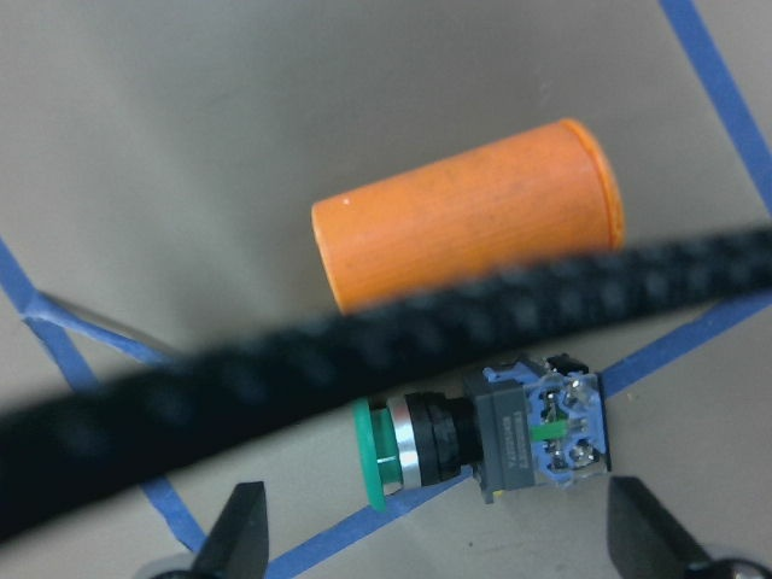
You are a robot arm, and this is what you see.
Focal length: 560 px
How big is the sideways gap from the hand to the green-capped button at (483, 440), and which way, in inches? Right by 0.6 in
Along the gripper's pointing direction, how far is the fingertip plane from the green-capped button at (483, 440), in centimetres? 1.2 cm
